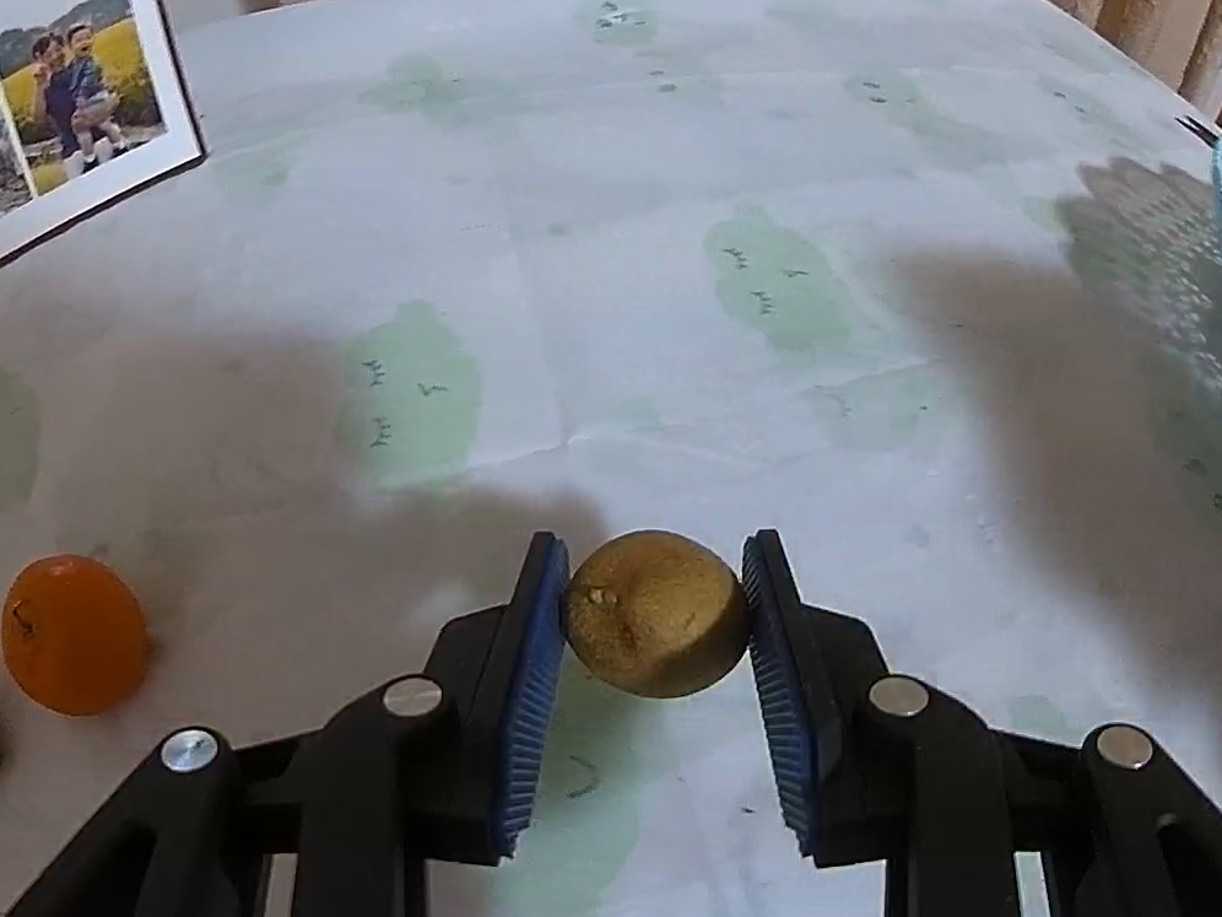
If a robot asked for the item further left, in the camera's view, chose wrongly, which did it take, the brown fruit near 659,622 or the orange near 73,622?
The brown fruit
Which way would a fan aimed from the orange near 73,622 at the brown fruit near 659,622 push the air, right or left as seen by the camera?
Right
